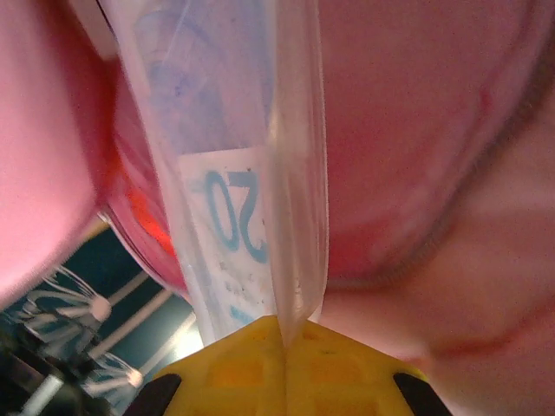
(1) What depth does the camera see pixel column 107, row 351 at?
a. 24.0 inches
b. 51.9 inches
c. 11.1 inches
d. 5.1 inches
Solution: a.
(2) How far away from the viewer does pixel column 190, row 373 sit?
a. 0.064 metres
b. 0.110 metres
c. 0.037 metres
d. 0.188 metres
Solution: a.
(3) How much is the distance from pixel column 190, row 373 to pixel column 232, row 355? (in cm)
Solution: 1.0 centimetres
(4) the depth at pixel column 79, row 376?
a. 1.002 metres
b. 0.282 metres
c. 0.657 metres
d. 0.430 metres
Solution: b.
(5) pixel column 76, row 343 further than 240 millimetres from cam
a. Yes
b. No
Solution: a.
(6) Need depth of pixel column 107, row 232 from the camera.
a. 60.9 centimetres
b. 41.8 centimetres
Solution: a.
